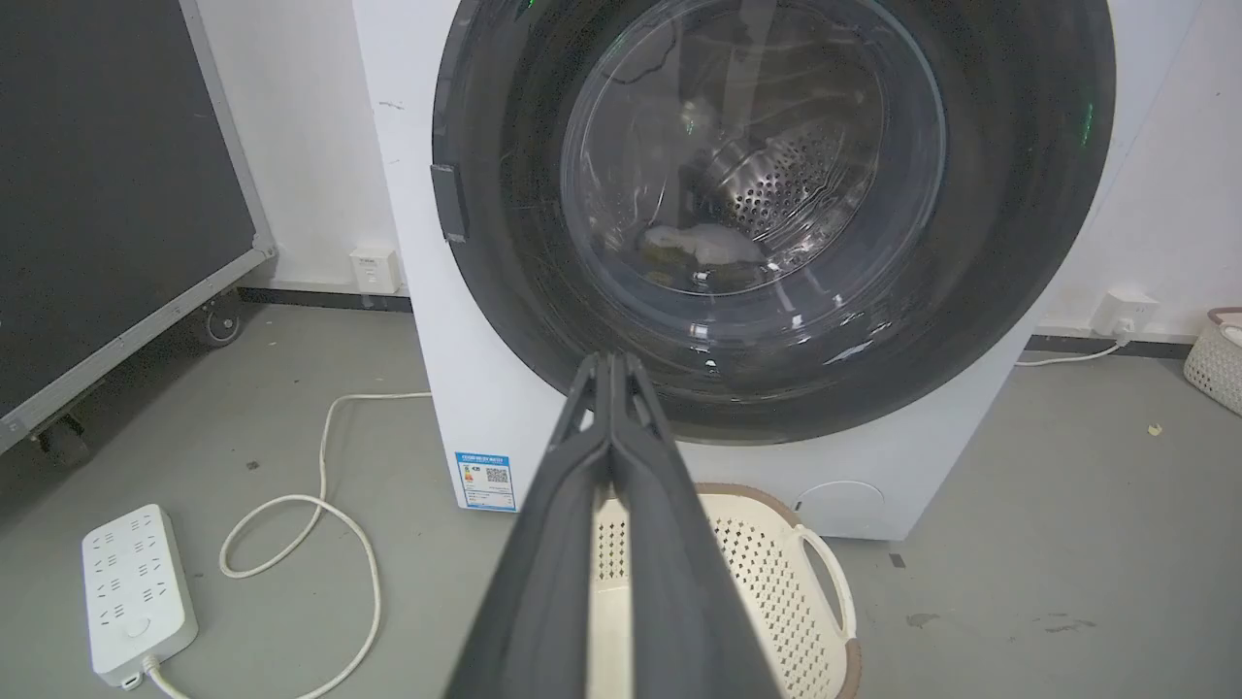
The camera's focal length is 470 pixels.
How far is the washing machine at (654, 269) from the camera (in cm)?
41.2
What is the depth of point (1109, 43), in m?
0.285
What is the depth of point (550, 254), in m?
0.431
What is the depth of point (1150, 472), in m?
0.816
